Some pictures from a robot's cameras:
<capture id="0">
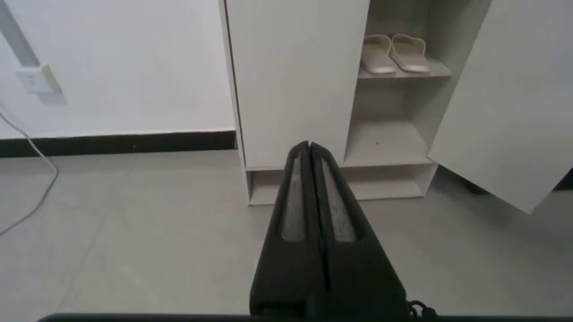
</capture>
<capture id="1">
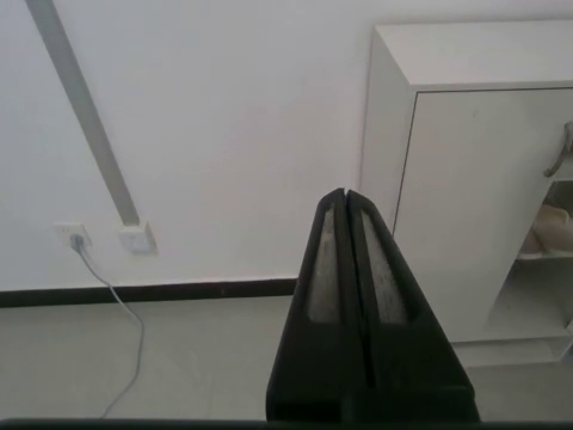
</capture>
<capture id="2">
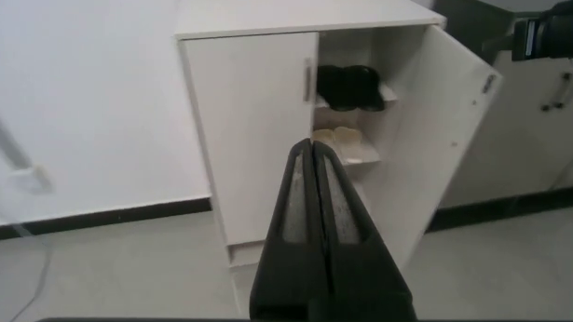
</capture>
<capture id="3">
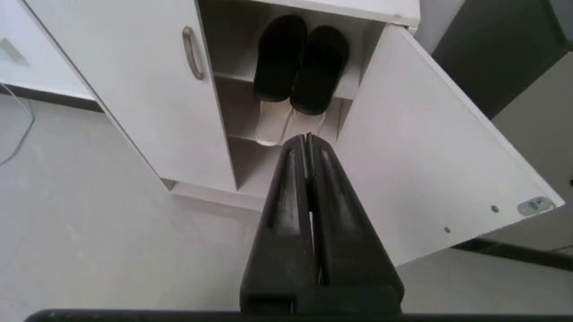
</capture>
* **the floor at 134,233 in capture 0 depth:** 25.6 in
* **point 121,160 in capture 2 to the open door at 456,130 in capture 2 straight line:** 31.3 in
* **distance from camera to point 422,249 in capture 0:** 24.5 in
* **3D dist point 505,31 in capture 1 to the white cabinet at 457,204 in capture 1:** 10.6 in
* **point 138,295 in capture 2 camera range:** 31.9 in
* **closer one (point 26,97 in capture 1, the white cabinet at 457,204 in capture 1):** The white cabinet at 457,204 in capture 1
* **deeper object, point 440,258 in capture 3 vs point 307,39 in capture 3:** Point 440,258 in capture 3
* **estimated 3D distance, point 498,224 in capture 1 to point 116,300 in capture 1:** 35.0 in
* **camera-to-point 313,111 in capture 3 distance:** 23.2 in
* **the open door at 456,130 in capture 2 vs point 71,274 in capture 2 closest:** The open door at 456,130 in capture 2
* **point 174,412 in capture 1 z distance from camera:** 31.8 in
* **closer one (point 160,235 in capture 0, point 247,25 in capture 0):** Point 247,25 in capture 0
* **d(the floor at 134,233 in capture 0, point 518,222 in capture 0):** 34.0 in
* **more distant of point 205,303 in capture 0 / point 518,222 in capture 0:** Point 518,222 in capture 0
